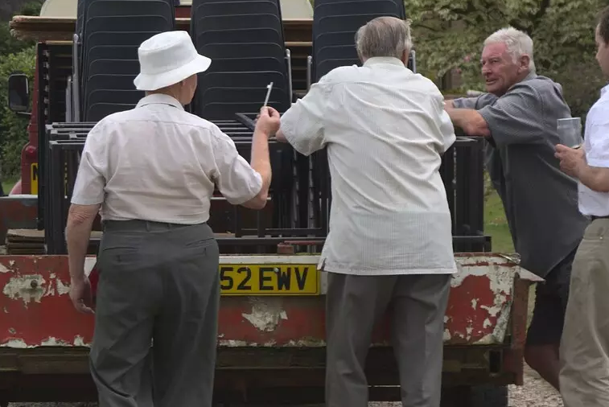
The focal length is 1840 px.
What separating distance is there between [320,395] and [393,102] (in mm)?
1368

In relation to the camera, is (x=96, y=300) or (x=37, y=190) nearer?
(x=96, y=300)

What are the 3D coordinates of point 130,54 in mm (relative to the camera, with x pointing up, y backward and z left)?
(688, -8467, 800)

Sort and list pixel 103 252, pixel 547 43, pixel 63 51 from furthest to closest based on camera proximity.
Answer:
pixel 547 43
pixel 63 51
pixel 103 252

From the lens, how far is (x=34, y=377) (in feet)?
24.2

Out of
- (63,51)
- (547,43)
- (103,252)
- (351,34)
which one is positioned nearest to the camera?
(103,252)

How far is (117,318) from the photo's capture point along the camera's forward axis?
6.69 meters

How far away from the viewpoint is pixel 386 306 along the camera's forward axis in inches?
282

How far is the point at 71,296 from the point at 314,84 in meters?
1.37

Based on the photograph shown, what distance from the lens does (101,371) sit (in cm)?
675

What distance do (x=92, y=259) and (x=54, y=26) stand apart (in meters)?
3.28

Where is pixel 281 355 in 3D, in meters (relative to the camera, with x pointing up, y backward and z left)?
(-0.60, -7.33, 0.09)

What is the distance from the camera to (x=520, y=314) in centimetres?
730

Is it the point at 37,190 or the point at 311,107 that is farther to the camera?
the point at 37,190

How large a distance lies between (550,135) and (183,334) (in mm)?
1848

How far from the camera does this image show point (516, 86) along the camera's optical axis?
25.2 feet

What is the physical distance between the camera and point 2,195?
9.82 meters

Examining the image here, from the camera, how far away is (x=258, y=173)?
682cm

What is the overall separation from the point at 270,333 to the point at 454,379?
0.86 meters

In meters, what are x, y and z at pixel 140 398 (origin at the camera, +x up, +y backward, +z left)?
(-0.73, -6.82, 0.61)

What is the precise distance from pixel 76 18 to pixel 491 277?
11.2 feet

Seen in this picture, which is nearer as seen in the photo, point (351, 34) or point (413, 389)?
point (413, 389)

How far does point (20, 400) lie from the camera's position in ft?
25.3
